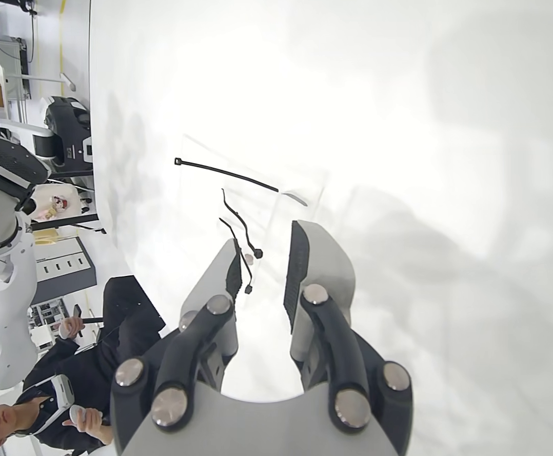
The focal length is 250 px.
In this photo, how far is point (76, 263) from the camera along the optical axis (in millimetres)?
2505

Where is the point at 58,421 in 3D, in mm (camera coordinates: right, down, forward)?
(-899, 805, 918)

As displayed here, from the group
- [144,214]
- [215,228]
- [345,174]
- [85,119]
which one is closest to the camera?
[345,174]

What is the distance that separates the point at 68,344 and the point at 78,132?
166.1 cm

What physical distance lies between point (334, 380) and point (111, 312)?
1.341 metres

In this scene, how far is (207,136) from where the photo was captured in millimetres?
212

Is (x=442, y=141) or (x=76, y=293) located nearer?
(x=442, y=141)

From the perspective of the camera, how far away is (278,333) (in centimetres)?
21.1

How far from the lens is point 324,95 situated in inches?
5.34

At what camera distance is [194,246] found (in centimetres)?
27.2

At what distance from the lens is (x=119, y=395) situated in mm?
61

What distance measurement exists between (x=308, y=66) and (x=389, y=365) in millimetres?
148

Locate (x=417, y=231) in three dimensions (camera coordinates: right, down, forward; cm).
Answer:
(6.8, 0.3, 12.2)

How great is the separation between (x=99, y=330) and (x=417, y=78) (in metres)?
1.608

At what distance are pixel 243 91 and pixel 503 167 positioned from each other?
157 millimetres

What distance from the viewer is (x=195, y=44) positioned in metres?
0.193

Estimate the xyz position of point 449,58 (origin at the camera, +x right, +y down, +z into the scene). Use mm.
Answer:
(71, -69, 97)

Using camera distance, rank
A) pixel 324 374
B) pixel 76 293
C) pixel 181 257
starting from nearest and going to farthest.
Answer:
pixel 324 374, pixel 181 257, pixel 76 293

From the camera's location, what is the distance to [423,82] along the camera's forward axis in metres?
0.105

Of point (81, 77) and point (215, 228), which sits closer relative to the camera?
point (215, 228)

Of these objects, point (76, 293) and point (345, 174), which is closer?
point (345, 174)

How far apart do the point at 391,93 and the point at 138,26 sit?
0.934 ft

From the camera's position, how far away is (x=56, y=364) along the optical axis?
1096mm
